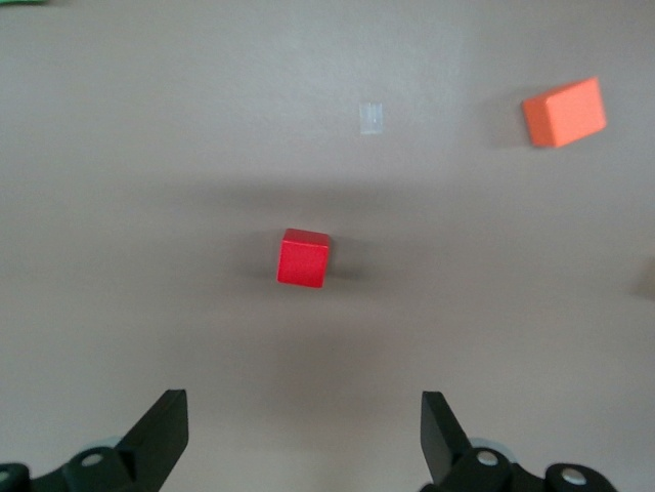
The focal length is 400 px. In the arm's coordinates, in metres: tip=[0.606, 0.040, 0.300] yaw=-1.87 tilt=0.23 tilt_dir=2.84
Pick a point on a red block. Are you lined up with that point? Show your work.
Red block: at (303, 250)
Where the gripper would land: (321, 222)
Offset right in the image ≈ -0.018 m
Offset up in the image ≈ -0.018 m
Image right, in the arm's axes = (cos(yaw), sin(yaw)) = (cos(-1.87), sin(-1.87)) = (-0.295, -0.956)
Image up, in the arm's axes = (-sin(yaw), cos(yaw)) = (0.956, -0.295)
Move = offset right · image right + offset up · image up = -0.018 · (-0.295, -0.956) + (-0.018) · (0.956, -0.295) = (-0.012, 0.023) m
New position = tip + move = (0.606, 0.040) + (-0.012, 0.023) = (0.594, 0.063) m
Length of the move = √((-0.012)² + 0.023²) = 0.026 m
Lined up (within 0.02 m)? 0.026 ≥ 0.02, so no
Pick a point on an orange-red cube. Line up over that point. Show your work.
Orange-red cube: at (567, 113)
Where the gripper would land: (321, 222)
Offset right in the image ≈ 0.240 m
Offset up in the image ≈ 0.114 m
Image right, in the arm's axes = (cos(yaw), sin(yaw)) = (cos(-1.87), sin(-1.87)) = (-0.295, -0.956)
Image up, in the arm's axes = (-sin(yaw), cos(yaw)) = (0.956, -0.295)
Move = offset right · image right + offset up · image up = 0.240 · (-0.295, -0.956) + 0.114 · (0.956, -0.295) = (0.038, -0.263) m
New position = tip + move = (0.606, 0.040) + (0.038, -0.263) = (0.644, -0.223) m
Length of the move = √(0.038² + (-0.263)²) = 0.266 m
Lined up before moving (within 0.02 m)? 0.266 ≥ 0.02, so no
